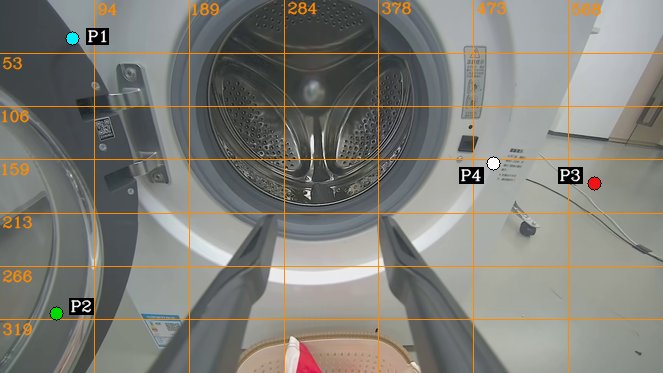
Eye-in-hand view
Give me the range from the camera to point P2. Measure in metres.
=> Somewhere near 0.174 metres.
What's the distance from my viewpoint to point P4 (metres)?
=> Roughly 0.313 metres.
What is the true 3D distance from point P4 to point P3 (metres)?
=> approx 1.809 metres
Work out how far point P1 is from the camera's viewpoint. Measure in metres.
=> 0.186 metres or so.
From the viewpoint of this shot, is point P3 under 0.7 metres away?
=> No.
